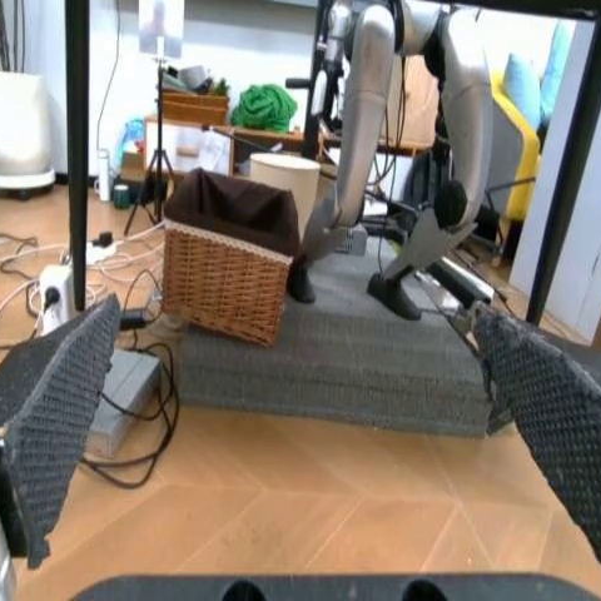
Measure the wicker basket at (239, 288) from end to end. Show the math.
Actual span ~ 28.4 cm
Edge pixels: (164, 266), (281, 301)
Apparent span = sqrt((281 - 164)**2 + (301 - 266)**2) = 122 px
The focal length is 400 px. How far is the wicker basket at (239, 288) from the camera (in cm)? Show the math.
Distance = focal length * actual span / apparent span = 400 * 28.4 / 122 = 93.1 cm
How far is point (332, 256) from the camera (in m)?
1.577
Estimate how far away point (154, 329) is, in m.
1.238
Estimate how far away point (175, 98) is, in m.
2.119
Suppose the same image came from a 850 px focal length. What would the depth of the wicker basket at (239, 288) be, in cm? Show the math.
Distance = focal length * actual span / apparent span = 850 * 28.4 / 122 = 197.9 cm
